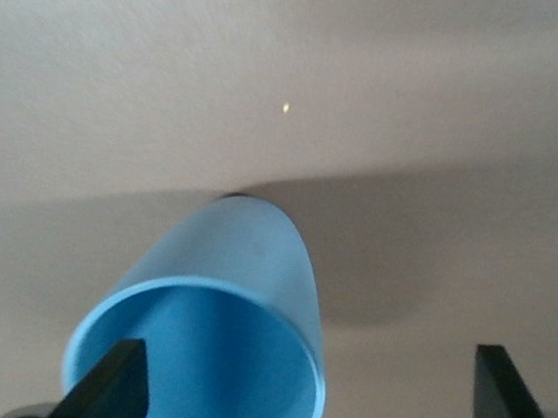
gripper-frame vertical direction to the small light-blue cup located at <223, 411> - Down.
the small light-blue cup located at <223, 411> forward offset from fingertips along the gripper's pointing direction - 4.3 centimeters.
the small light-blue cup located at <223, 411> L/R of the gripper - Left.
